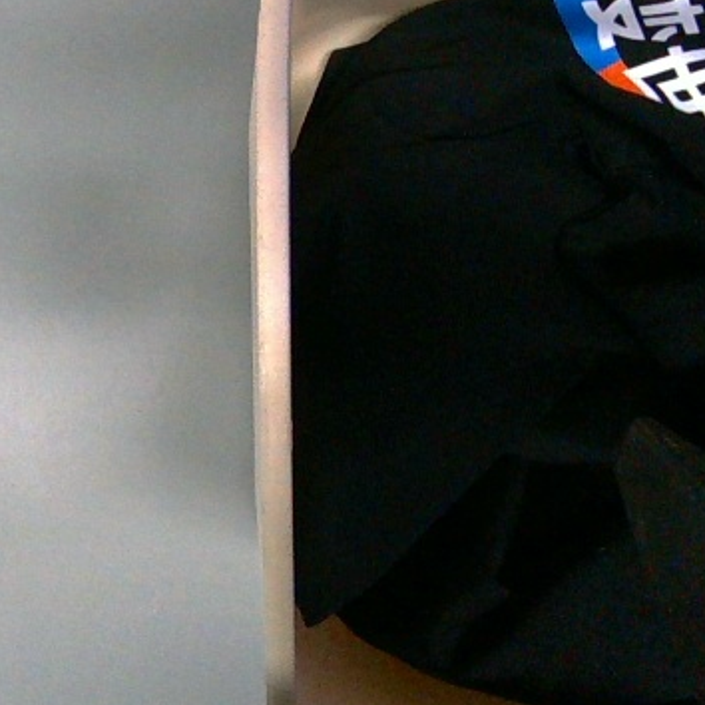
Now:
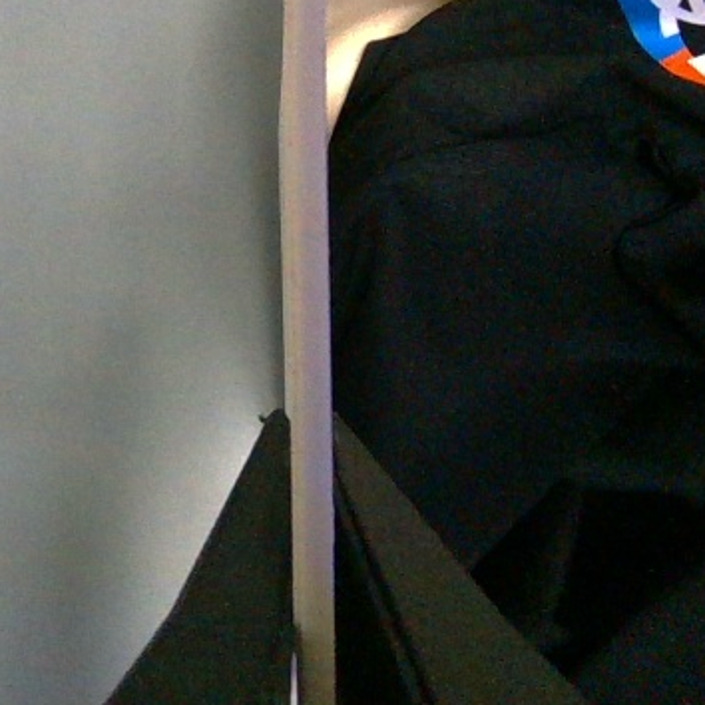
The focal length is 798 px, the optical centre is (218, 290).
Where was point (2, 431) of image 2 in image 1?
out of view
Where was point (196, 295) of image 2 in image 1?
[149, 273]
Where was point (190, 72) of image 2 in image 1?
[140, 34]
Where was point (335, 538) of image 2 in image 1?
on the gripper
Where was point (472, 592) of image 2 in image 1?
on the gripper
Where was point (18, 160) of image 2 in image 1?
out of view
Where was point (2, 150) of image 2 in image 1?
out of view
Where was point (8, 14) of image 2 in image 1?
out of view
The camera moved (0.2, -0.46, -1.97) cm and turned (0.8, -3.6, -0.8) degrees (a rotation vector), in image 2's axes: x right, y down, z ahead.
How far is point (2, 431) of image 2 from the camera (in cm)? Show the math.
In image 1: out of view, so can't triangulate
Estimated depth ≈ 32.8 cm
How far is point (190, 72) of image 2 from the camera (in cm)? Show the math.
In image 1: (140, 34)
Lens distortion: small
Corrected for the turn = (140, 34) rotated by (-0.8, 3.6, 0.8) degrees = (194, 47)
Shift in y = 47 - 72 = -25 px
Pixels from centre = 47 - 290 = -243 px
Depth = (focal length × move down - pixels from centre × move ahead) / shift = (798 × (-0.46) - (-243) × (-1.97)) / (-25) = (-367.08 - 478.71) / (-25) = -845.79 / (-25) = 33.8 cm
